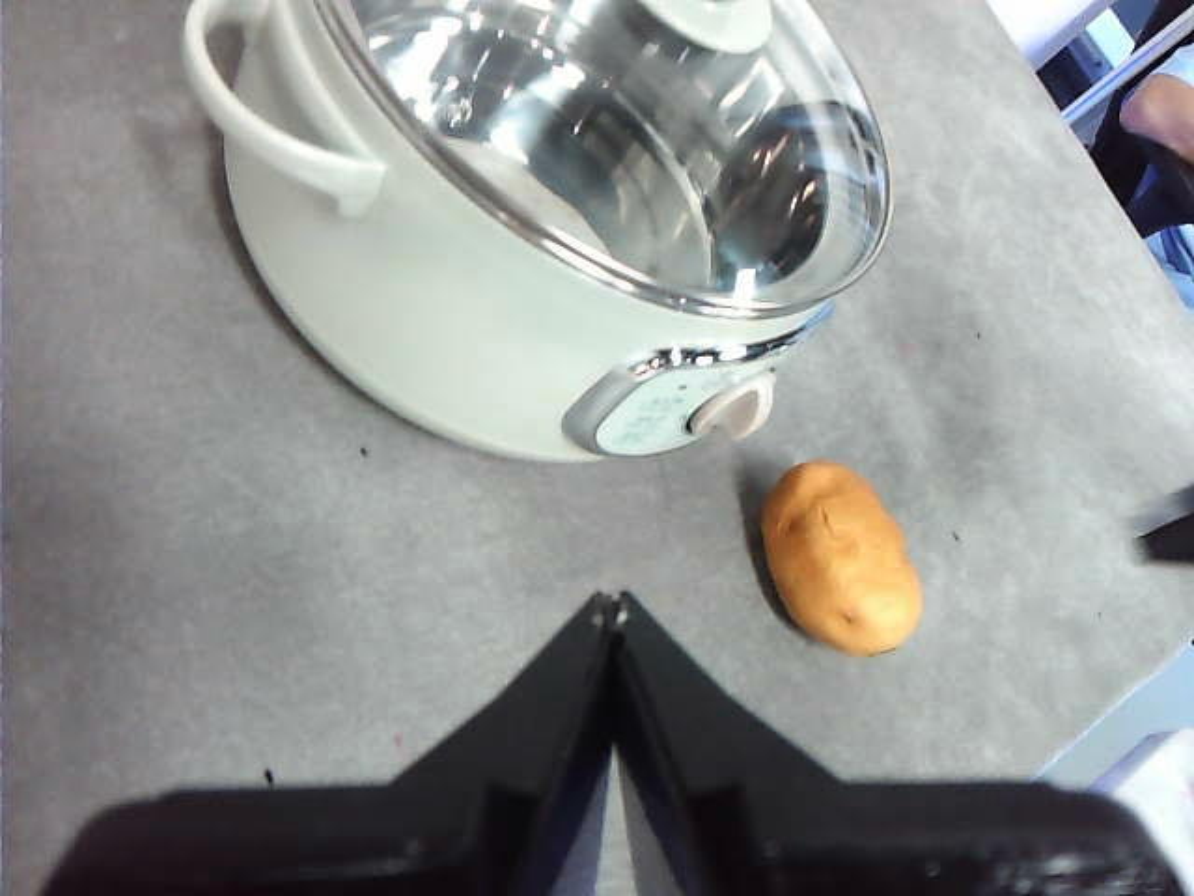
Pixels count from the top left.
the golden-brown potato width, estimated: 0.066 m.
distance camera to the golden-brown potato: 0.383 m.
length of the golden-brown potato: 0.095 m.
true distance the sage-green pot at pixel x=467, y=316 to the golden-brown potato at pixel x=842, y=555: 0.207 m.
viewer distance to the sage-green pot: 0.273 m.
